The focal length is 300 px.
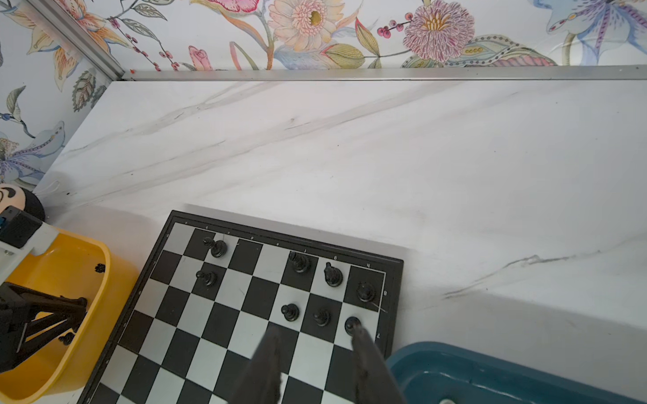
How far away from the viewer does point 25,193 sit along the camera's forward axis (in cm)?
47.2

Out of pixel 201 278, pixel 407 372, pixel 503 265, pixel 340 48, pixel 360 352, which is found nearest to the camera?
pixel 360 352

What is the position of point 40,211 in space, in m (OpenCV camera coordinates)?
(-0.485, 0.014, 0.494)

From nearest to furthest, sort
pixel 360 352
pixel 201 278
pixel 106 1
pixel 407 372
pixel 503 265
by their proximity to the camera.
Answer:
pixel 360 352 → pixel 407 372 → pixel 503 265 → pixel 201 278 → pixel 106 1

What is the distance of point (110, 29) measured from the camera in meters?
0.583

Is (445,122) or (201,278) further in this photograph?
(445,122)

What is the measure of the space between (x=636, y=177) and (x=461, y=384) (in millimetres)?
251

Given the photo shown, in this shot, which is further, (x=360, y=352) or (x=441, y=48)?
(x=441, y=48)

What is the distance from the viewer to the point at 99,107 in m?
0.622

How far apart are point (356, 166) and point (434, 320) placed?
18.5cm

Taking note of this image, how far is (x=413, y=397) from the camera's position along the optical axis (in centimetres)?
27.4

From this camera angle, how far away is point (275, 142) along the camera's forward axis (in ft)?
1.454

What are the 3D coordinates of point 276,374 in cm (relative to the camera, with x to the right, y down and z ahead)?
(-1.3, 4.3, 8.4)

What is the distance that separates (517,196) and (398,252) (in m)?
0.136

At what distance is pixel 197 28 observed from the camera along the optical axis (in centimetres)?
51.8

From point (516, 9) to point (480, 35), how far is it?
0.148ft

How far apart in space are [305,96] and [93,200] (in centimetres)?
40.1

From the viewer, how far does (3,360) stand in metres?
0.285

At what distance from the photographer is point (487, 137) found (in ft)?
1.168

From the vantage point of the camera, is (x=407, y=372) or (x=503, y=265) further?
(x=503, y=265)

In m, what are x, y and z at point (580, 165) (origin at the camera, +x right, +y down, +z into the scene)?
(0.265, -0.038, 0.317)

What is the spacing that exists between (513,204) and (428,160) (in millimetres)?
98

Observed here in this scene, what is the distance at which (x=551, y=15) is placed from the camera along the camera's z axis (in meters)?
0.356
